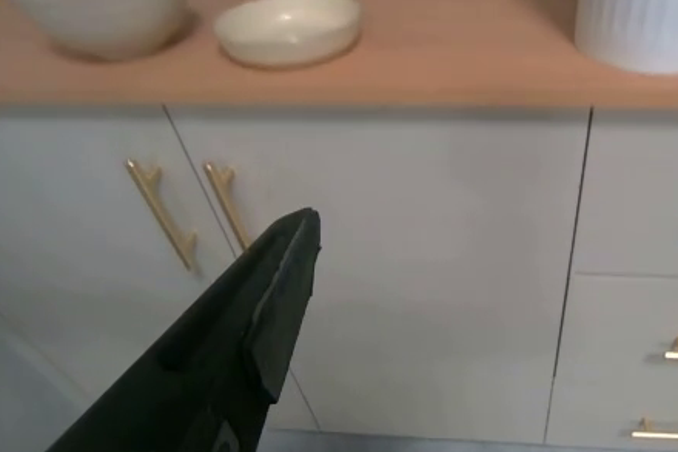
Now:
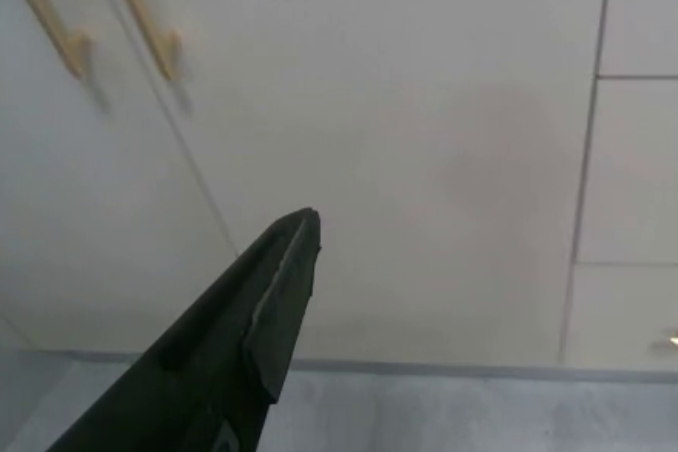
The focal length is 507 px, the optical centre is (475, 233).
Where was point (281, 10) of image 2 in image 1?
[341, 226]
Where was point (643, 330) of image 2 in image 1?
[613, 416]
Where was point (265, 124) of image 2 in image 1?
[322, 284]
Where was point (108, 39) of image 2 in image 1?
[211, 236]
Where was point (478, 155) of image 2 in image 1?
[482, 308]
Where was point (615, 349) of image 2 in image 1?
[591, 427]
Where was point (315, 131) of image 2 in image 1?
[359, 290]
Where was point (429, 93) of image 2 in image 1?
[447, 273]
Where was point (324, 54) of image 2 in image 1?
[370, 250]
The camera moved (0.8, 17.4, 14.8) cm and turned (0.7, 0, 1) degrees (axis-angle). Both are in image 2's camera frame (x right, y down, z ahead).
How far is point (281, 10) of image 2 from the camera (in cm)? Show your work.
In image 1: (341, 226)
Lens distortion: small
Without the rotation = (341, 226) rotated by (-0.7, 0, -1) degrees = (341, 235)
Parallax in y = 235 - 10 = 225 px
Pixels from centre = 235 - 233 = 2 px
Depth = (focal length * move down - pixels from centre * move ahead) / parallax = (507 * 17.4 - 2 * 14.8) / 225 = (8821.8 - 29.6) / 225 = 8792.2 / 225 = 39.1 cm
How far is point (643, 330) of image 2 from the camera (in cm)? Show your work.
In image 1: (613, 416)
Lens distortion: small
Without the rotation = (613, 416) rotated by (-0.7, 0, -1) degrees = (617, 421)
Parallax in y = 421 - 330 = 91 px
Pixels from centre = 421 - 233 = 188 px
Depth = (focal length * move down - pixels from centre * move ahead) / parallax = (507 * 17.4 - 188 * 14.8) / 91 = (8821.8 - 2782.4) / 91 = 6039.4 / 91 = 66.4 cm
